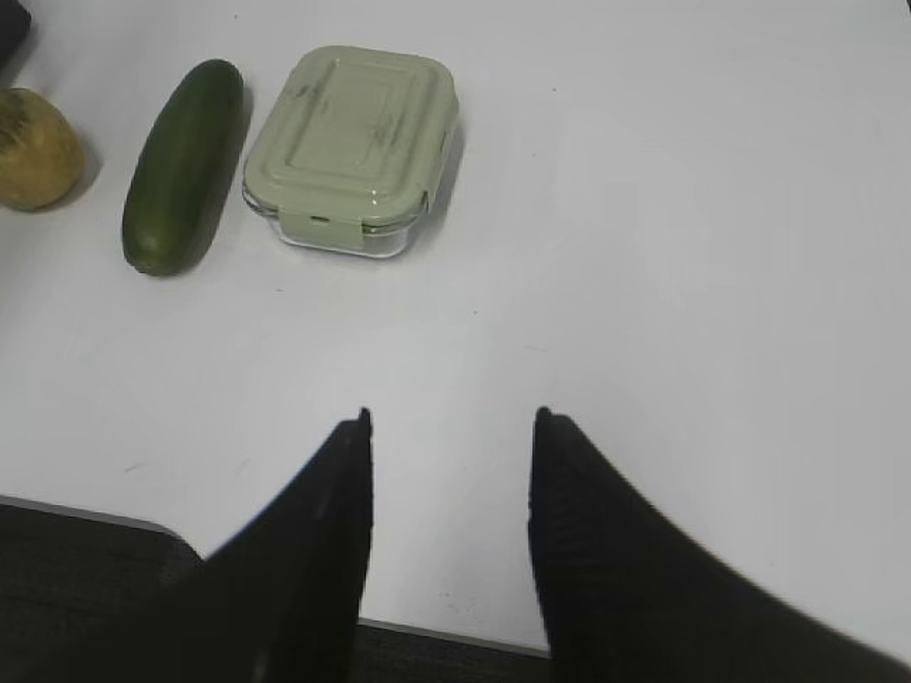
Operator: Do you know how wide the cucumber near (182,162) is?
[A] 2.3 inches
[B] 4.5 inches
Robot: A
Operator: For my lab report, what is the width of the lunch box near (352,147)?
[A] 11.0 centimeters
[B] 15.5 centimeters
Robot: A
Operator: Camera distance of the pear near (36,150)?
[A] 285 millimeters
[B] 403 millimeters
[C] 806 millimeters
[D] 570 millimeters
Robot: B
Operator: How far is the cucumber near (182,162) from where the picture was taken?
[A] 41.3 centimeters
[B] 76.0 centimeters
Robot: A
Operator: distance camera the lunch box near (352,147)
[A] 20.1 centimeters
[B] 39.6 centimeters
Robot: B
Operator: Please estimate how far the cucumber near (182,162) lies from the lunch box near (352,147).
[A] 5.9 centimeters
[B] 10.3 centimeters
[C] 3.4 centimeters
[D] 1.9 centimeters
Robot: B
